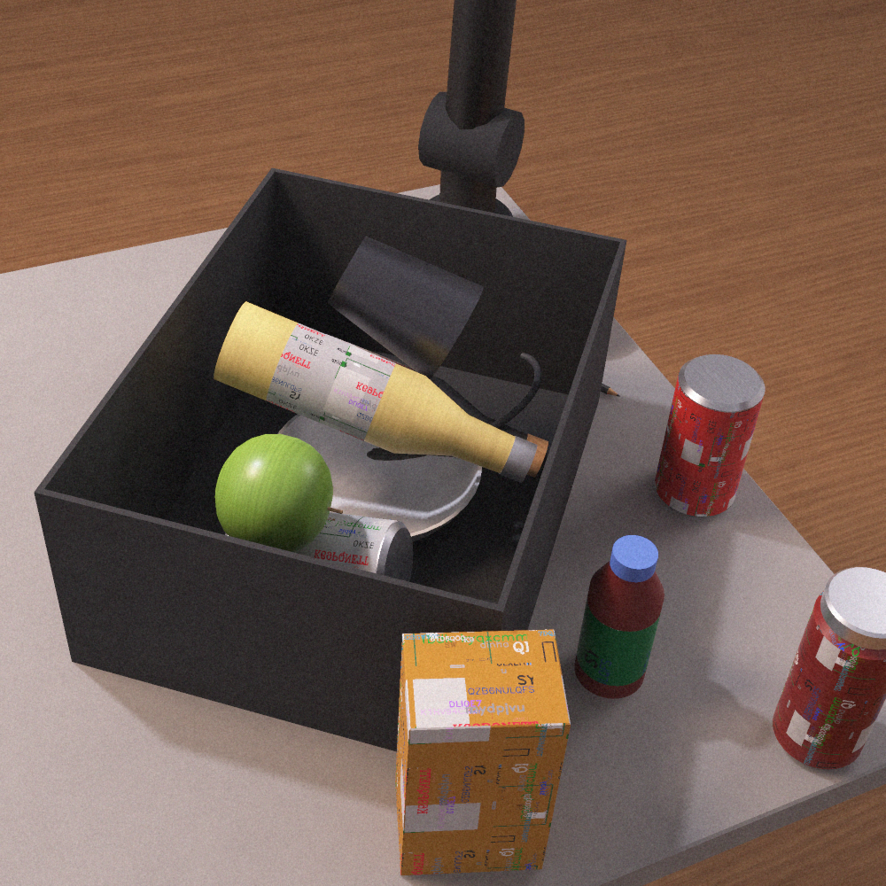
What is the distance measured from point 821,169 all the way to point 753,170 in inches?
5.90

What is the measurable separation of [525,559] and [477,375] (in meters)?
0.374

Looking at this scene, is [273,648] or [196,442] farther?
[196,442]

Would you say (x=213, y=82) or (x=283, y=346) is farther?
(x=213, y=82)

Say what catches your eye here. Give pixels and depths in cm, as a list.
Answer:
- cup (405, 304): 97.4 cm
- can (708, 434): 101.6 cm

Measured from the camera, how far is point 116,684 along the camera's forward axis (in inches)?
36.77

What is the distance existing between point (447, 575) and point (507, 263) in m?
0.267

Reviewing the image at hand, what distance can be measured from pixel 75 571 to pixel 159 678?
10.5cm

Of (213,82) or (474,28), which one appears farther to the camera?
(213,82)

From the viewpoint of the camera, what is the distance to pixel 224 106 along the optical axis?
2.918 metres

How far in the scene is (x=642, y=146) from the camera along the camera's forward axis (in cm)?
288.6

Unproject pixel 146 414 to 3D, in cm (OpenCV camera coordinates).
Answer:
(-21.3, -2.1, 96.3)

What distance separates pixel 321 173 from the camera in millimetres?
2744

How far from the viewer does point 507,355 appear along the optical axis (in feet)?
3.836

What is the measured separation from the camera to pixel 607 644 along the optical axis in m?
0.909

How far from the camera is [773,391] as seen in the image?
2.312m

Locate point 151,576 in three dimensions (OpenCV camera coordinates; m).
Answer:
(-0.186, 0.085, 0.853)

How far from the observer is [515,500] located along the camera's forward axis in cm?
108.1
